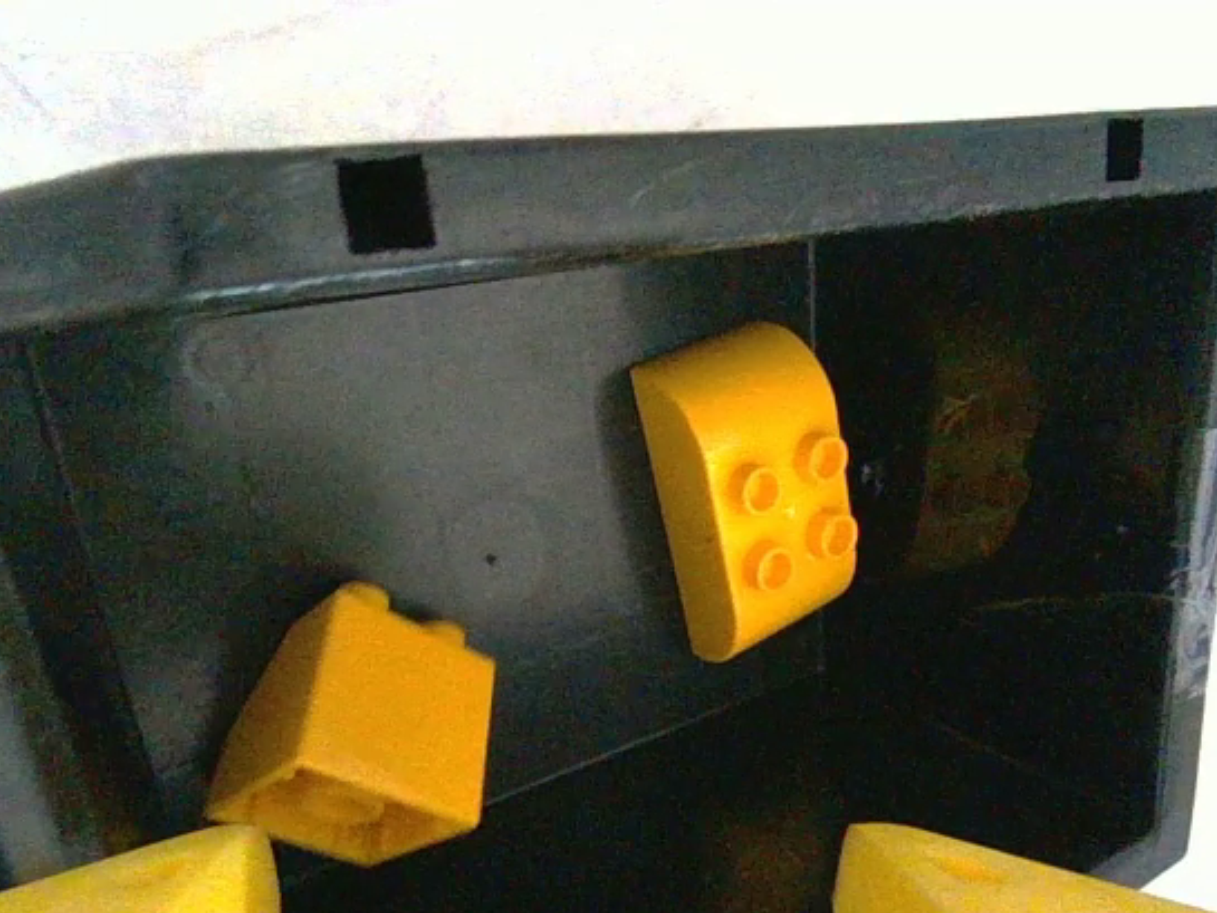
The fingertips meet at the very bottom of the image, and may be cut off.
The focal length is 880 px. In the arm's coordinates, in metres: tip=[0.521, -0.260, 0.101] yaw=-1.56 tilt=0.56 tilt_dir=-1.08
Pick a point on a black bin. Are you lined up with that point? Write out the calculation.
Black bin: pixel (521, 202)
Going straight down, the gripper lands at: (422, 736)
Error right in the image: about -0.005 m (as if seen from straight overhead; perspective puts the point's pixel right of the landing spot)
Error up in the image: about 0.066 m
Image right, in the arm's axes = (cos(yaw), sin(yaw)) = (cos(-1.56), sin(-1.56)) = (0.011, -1.000)
Image up, in the arm's axes = (-sin(yaw), cos(yaw)) = (1.000, 0.011)
Move = error right * image right + error up * image up = -0.005 * (0.011, -1.000) + 0.066 * (1.000, 0.011) = (0.066, 0.006) m
New position = tip + move = (0.521, -0.260) + (0.066, 0.006) = (0.587, -0.254) m
Distance to move = sqrt(0.066^2 + 0.006^2) = 0.066 m
Lined up (within 0.02 m)? 0.066 >= 0.02, so no
